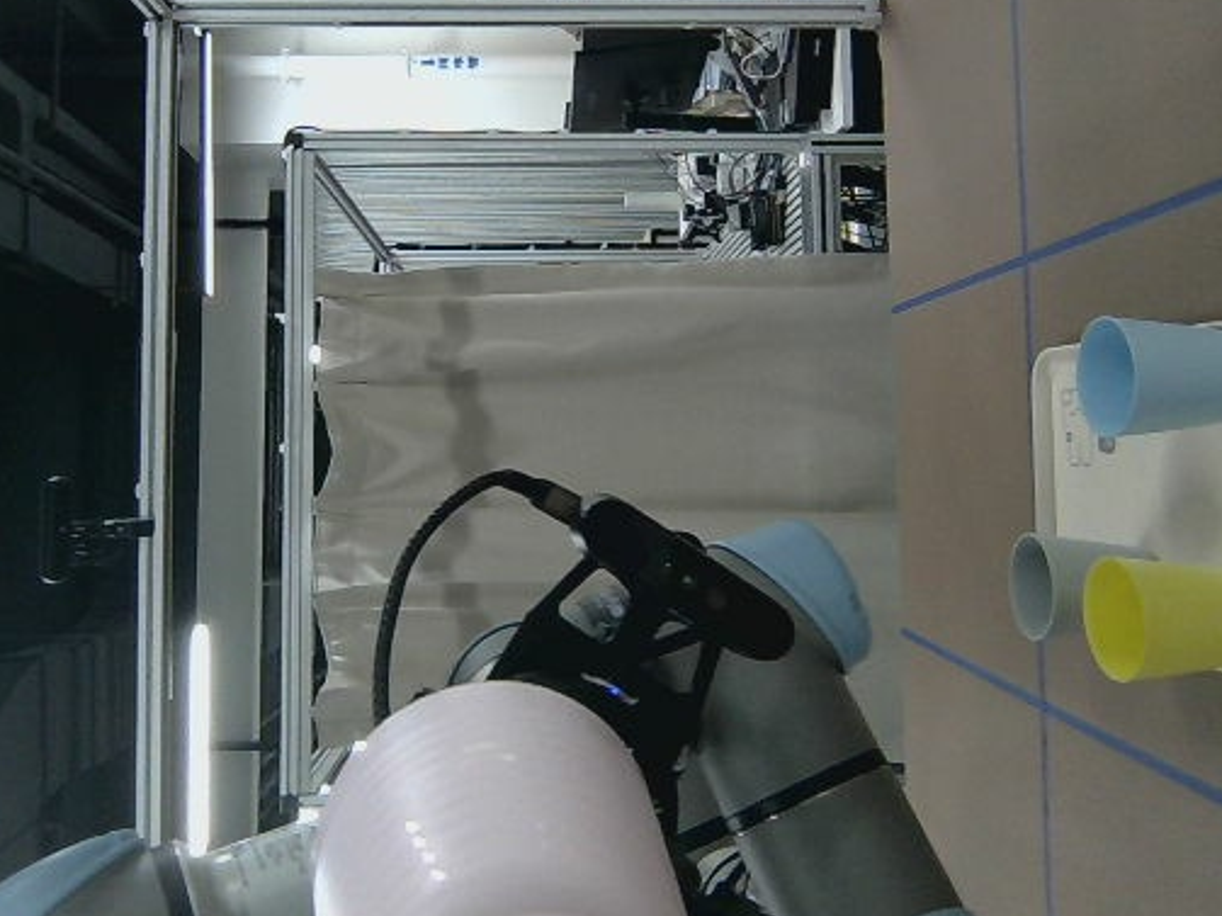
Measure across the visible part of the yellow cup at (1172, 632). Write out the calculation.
True size ≈ 6.6 cm
Endpoints: (1172, 562), (1172, 674)
Size in pixels = 674 - 562 = 112 px
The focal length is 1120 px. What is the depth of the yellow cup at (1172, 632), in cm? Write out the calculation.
Depth = focal length · true size / size in pixels = 1120 · 6.6 / 112 = 66.0 cm
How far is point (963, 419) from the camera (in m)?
1.183
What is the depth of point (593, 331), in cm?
199.8
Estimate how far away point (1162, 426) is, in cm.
68.4
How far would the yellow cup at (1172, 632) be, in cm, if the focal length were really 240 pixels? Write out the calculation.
Depth = focal length · true size / size in pixels = 240 · 6.6 / 112 = 14.1 cm
